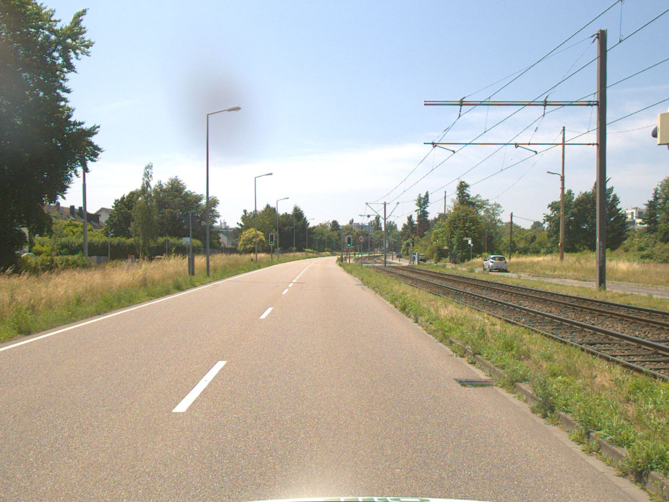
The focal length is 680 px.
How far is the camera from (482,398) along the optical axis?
23.9 feet

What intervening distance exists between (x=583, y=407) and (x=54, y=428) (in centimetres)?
463

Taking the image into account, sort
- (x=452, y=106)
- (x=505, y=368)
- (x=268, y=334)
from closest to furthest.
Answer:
(x=505, y=368)
(x=268, y=334)
(x=452, y=106)

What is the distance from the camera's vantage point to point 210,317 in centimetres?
1589

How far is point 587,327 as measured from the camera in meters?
16.3

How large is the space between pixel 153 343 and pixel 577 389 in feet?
23.4

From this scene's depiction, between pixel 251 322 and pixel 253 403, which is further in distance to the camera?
pixel 251 322

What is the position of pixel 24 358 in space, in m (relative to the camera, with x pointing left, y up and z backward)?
(4.46, -1.47, -9.75)

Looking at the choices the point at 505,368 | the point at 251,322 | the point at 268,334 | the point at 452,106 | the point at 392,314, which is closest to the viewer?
the point at 505,368

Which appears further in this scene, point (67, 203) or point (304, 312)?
point (67, 203)

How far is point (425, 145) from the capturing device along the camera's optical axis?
27277 millimetres

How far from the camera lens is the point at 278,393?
736 cm

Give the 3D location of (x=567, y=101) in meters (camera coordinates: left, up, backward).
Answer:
(-9.61, 5.85, -27.70)

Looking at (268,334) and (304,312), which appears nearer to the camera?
(268,334)

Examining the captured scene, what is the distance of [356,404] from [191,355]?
151 inches

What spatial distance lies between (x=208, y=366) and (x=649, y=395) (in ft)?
17.7

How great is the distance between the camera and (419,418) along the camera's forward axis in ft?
20.9

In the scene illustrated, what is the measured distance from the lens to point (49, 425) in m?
6.04

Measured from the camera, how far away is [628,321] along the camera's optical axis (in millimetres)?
18040

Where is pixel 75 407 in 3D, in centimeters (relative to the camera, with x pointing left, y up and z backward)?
(258, -149, -676)

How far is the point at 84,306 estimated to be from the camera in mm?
15896

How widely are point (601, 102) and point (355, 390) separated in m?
23.0

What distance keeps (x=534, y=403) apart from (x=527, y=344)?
415 centimetres
